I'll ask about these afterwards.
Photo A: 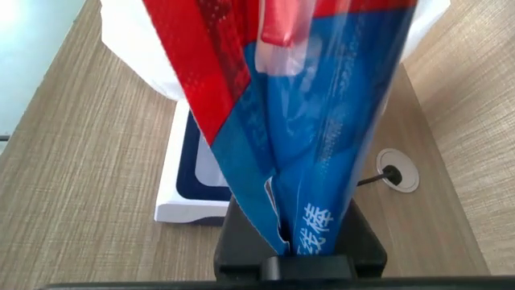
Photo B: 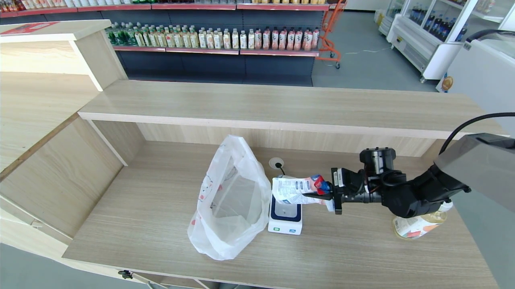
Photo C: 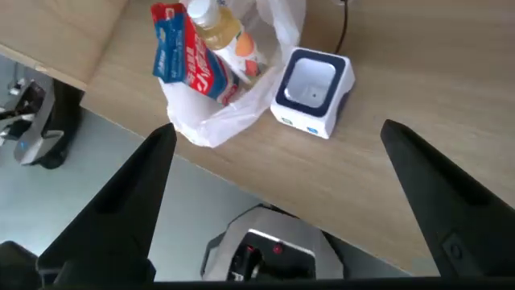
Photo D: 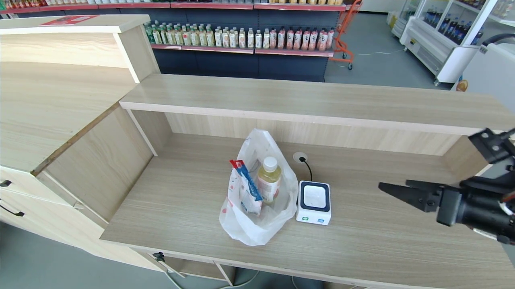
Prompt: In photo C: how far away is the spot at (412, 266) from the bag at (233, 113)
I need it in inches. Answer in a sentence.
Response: The distance separating the bag at (233, 113) and the spot at (412, 266) is roughly 12.8 in.

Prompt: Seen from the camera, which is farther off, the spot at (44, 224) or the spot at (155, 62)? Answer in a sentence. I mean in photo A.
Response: Of the two, the spot at (44, 224) and the spot at (155, 62), the farther is the spot at (155, 62).

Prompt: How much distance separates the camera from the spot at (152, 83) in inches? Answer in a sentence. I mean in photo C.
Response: Measured from the camera, the spot at (152, 83) is 24.0 in away.

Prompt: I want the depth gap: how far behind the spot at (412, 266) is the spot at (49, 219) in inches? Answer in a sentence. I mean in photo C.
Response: Along the optical axis, the spot at (49, 219) lies beyond the spot at (412, 266) by 53.0 in.

